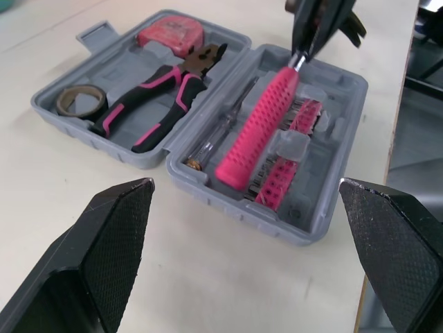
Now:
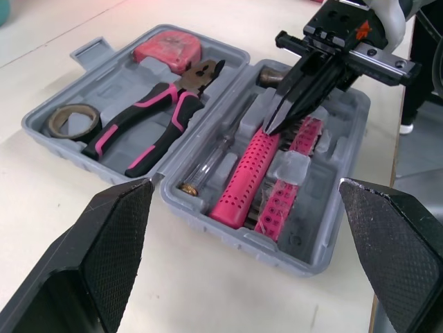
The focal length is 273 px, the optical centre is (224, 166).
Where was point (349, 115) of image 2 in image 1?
[347, 98]
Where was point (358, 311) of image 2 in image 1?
[353, 277]
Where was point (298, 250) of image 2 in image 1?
[298, 221]
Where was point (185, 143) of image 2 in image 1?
[189, 121]
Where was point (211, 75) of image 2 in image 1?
[213, 59]
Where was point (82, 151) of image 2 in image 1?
[89, 128]
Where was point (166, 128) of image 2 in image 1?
[170, 108]
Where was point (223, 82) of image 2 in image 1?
[226, 65]
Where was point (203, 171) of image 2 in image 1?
[207, 148]
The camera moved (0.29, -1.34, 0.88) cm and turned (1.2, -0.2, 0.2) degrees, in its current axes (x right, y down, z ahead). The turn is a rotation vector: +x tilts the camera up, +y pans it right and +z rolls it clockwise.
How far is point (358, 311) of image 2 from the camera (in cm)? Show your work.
Match in image 1: (353, 277)
Lens distortion: small
Without the rotation = (353, 277) rotated by (-1.2, 0.2, -0.2) degrees = (356, 283)
Shift in y = 283 - 311 = -28 px
Pixels from centre = 283 - 166 = 117 px
Depth = (focal length * move down - pixels from centre * move ahead) / shift = (273 * (-1.34) - 117 * 0.88) / (-28) = (-365.82 - 102.96) / (-28) = -468.78 / (-28) = 16.7 cm
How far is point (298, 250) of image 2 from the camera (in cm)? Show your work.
Match in image 1: (298, 221)
Lens distortion: small
Without the rotation = (298, 221) rotated by (-1.2, 0.2, -0.2) degrees = (300, 227)
Shift in y = 227 - 250 = -23 px
Pixels from centre = 227 - 166 = 61 px
Depth = (focal length * move down - pixels from centre * move ahead) / shift = (273 * (-1.34) - 61 * 0.88) / (-23) = (-365.82 - 53.68) / (-23) = -419.5 / (-23) = 18.2 cm
